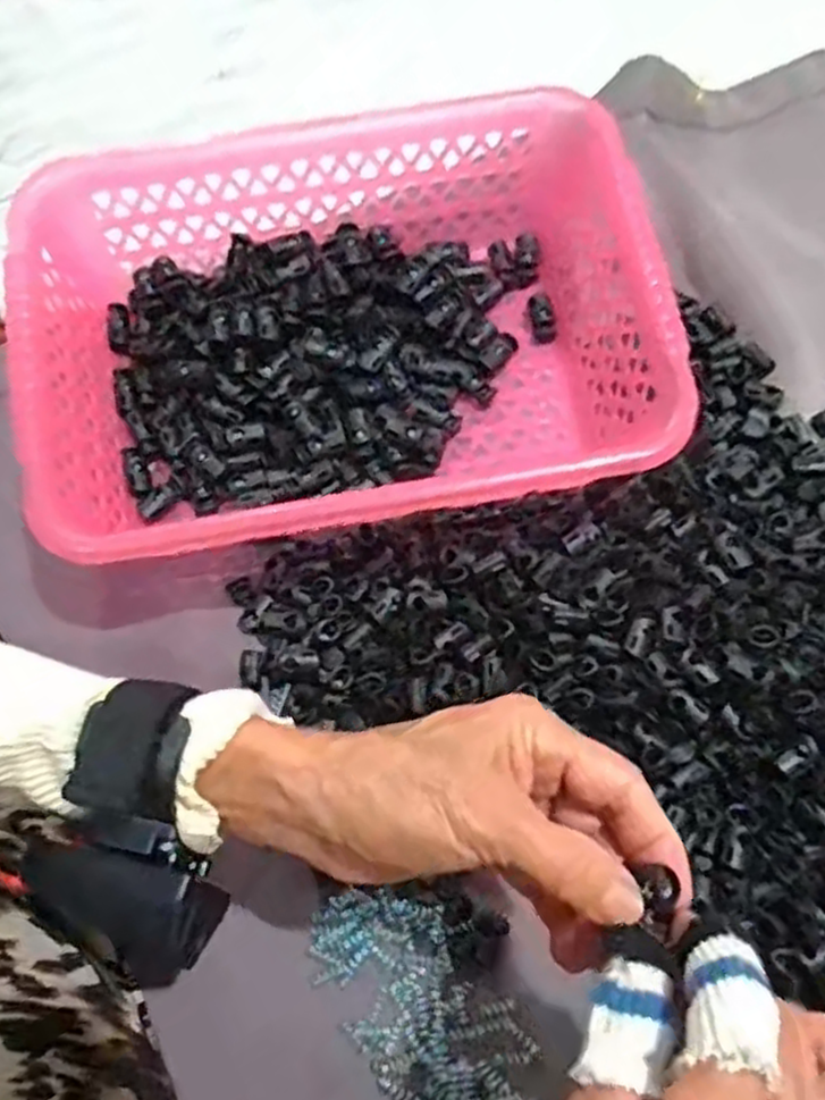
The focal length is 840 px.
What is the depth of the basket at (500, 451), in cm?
43.4
